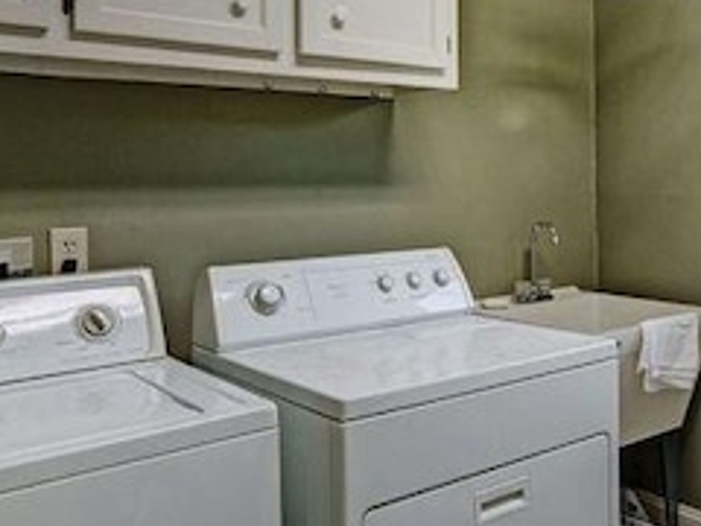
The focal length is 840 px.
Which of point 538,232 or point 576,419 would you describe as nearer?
point 576,419

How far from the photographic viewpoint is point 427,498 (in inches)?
62.2

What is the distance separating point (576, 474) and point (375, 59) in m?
1.06

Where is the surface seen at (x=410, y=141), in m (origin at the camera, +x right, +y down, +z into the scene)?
(0.19, -0.37, 2.49)

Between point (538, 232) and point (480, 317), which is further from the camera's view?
point (538, 232)

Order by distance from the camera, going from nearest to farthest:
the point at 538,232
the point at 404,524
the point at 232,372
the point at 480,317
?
the point at 404,524 → the point at 232,372 → the point at 480,317 → the point at 538,232

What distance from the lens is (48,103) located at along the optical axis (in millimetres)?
1959

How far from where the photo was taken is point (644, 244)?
276 centimetres

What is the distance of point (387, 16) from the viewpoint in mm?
2010

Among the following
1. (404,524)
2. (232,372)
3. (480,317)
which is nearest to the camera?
(404,524)

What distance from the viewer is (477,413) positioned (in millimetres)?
1632

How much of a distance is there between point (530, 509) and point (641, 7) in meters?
1.78

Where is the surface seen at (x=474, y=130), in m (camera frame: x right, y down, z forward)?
(0.41, -0.43, 2.62)

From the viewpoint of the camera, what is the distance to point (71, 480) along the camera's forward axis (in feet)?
4.32

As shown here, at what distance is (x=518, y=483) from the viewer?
1.70m

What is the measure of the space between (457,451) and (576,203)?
1538 millimetres

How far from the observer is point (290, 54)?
1907 mm

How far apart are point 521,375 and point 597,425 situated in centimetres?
28

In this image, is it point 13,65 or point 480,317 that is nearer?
point 13,65

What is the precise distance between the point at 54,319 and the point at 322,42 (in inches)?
31.9

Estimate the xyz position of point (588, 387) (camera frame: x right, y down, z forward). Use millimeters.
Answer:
(530, 271, 1820)

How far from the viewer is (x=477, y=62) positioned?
262cm

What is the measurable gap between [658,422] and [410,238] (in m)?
0.91
